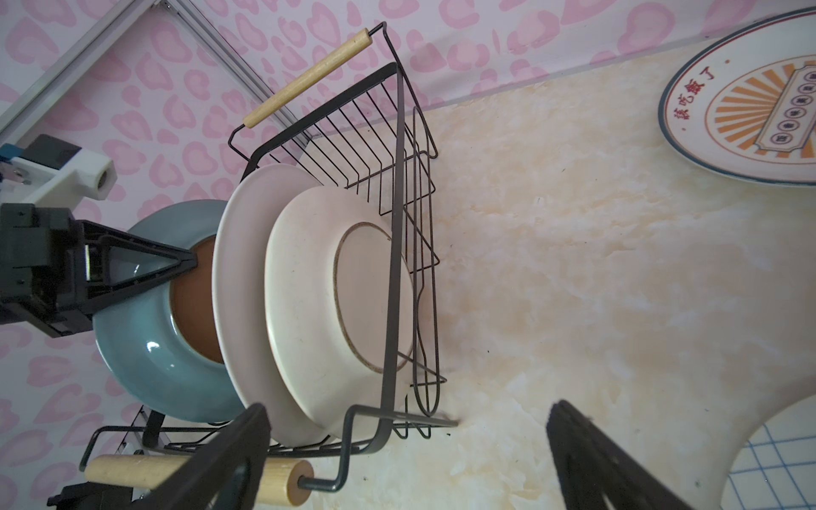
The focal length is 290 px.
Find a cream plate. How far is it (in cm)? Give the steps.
Location: (330, 239)
Edges: (318, 424), (332, 187)
Apparent span = √((332 − 318)² + (424 − 187)²) = 237 px
Actual span ≈ 18.3 cm
Distance = focal length × actual span ÷ apparent span = 290 × 18.3 ÷ 237 = 22.4 cm
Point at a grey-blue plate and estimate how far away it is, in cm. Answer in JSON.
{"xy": [182, 385], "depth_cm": 24.1}
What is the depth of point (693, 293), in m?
0.245
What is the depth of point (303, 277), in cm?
20.3
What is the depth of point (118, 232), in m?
0.234
